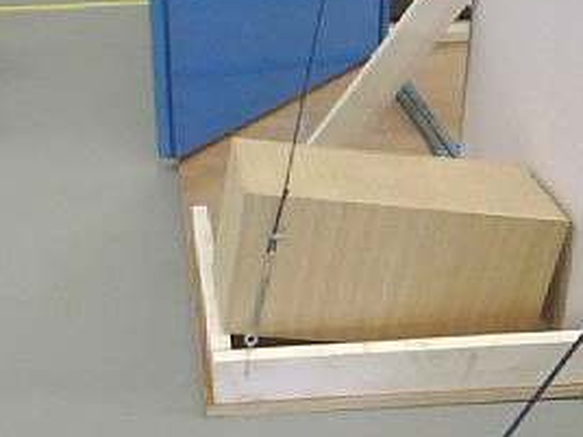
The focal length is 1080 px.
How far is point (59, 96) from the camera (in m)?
2.926
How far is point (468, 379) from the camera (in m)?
1.601
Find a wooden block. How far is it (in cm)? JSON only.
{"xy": [401, 244], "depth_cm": 157.7}
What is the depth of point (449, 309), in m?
1.633
